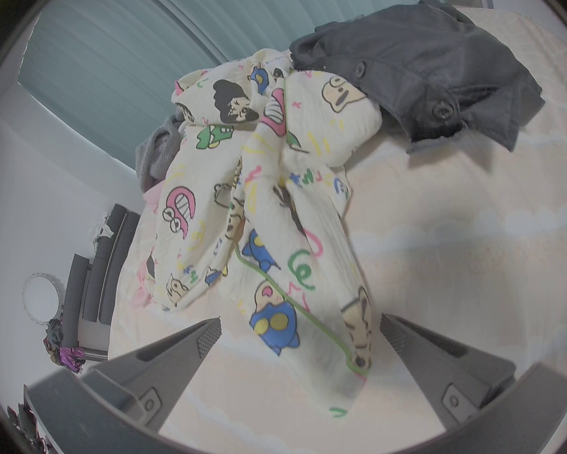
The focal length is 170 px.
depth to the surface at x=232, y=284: 6 inches.
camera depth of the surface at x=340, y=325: 3 inches.
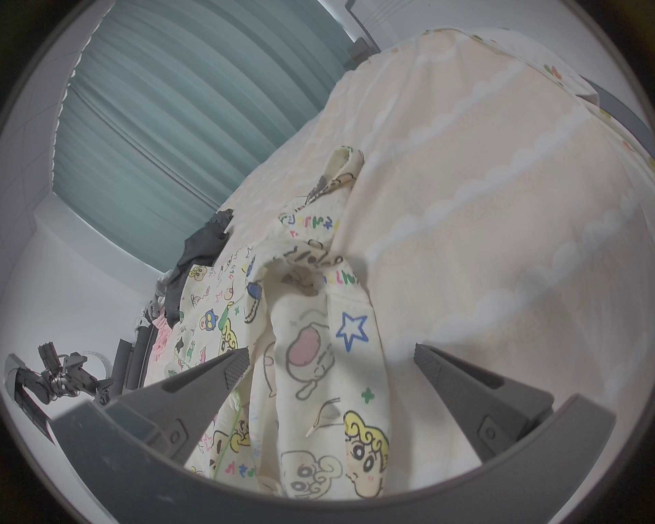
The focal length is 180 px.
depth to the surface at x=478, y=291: 3 inches.
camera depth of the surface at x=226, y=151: 45 inches.
